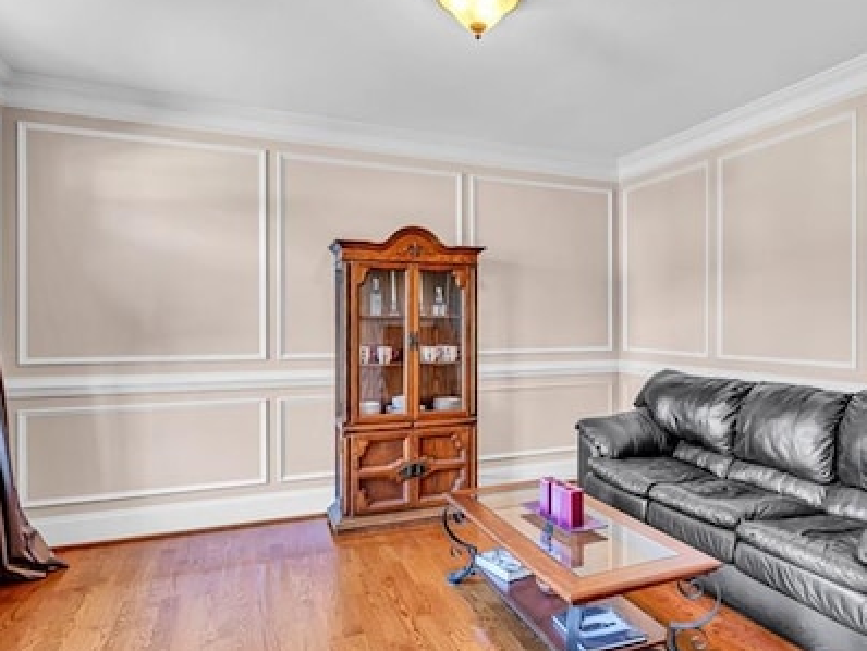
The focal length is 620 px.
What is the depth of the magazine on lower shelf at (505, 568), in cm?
278.3
